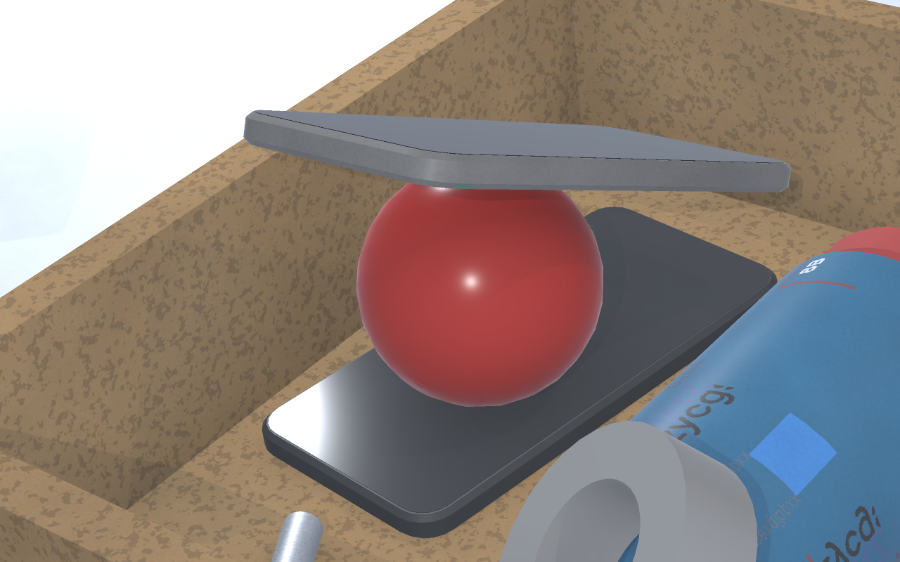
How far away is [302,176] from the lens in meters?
0.60

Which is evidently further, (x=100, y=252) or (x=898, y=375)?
(x=100, y=252)

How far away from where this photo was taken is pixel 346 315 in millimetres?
634

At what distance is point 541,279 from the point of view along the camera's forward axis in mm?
550

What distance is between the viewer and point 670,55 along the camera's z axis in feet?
2.20

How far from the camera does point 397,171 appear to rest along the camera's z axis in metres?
0.50

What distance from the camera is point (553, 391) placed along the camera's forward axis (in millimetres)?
591

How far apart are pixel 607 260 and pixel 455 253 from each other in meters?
0.11

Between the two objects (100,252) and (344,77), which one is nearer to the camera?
(100,252)

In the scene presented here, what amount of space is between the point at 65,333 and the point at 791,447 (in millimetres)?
190

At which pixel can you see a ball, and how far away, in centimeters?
[479,290], 54.6 centimeters

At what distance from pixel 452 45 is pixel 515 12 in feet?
0.10

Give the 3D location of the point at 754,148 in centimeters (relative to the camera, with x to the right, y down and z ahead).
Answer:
(9.5, -4.1, 66.7)

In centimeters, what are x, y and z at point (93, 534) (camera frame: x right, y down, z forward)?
(-7.6, 5.4, 45.6)

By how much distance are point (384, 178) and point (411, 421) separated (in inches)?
3.25

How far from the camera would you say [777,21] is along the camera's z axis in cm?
63.7

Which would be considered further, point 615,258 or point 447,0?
point 447,0

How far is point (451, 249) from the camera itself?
0.55 m
